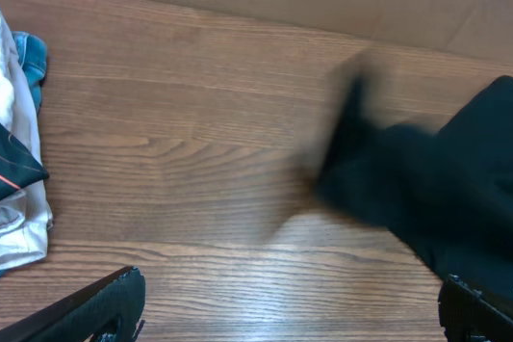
Based on this wrist cam shot, is the white garment at (18, 218) left of where the TCP is now? Write 1 for yes and 0 for no.
1
How far do the fingertips need to slide left or right to match up with the black cloth at (491, 236) (inches)?
9.4 inches right
Please estimate how far the black cloth at (491, 236) lies ahead of the gripper tips along its pointing axis. Use inches.
9.3 inches
Still short of the white garment at (18, 218) after the jaws advance 7 inches straight ahead? Write 1 for yes and 0 for no.
0
